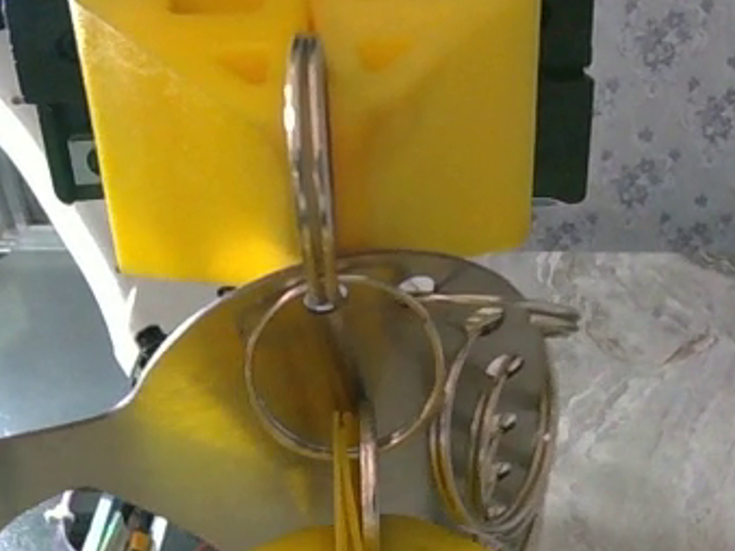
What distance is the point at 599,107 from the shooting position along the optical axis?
68.5 cm

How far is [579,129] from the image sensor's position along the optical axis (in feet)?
0.500

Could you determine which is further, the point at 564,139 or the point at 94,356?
the point at 94,356

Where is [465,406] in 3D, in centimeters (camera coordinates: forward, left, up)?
(9.1, -1.0, -1.4)

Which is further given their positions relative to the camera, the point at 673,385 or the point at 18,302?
the point at 18,302

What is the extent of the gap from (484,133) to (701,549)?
0.470 metres

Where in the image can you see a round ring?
(343, 367)

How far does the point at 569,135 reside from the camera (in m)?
0.153

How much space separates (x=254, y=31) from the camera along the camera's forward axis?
81 mm

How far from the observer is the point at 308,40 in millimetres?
73

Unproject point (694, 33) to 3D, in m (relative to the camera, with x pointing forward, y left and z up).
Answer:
(0.644, -0.250, 0.185)

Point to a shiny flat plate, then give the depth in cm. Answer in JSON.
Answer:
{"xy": [83, 476], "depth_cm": 8.5}

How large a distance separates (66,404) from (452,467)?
54.3cm

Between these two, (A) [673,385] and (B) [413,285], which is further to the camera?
(A) [673,385]

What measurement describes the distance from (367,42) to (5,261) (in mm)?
712

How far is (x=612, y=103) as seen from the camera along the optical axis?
68.3cm

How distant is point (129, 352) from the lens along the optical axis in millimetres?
426

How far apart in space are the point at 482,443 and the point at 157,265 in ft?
0.133

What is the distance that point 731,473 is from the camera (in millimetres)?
527

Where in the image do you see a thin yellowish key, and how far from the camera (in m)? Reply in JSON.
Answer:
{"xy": [347, 476], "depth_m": 0.080}
